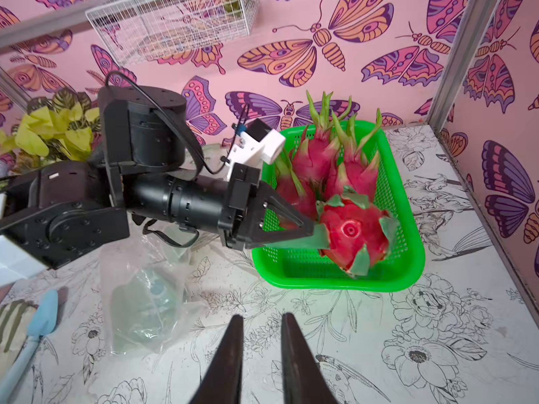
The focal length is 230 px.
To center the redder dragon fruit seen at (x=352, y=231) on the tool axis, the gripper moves 10.6 cm to the right and 6.4 cm down.
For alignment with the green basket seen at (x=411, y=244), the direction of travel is right.
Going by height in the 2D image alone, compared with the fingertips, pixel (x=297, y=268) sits higher.
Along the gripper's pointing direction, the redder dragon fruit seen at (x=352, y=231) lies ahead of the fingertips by 16.1 cm.
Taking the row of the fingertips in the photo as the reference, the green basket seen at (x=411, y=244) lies above it.
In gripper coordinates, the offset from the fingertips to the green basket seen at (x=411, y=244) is 23.1 cm to the right, 12.9 cm down and 22.3 cm forward.
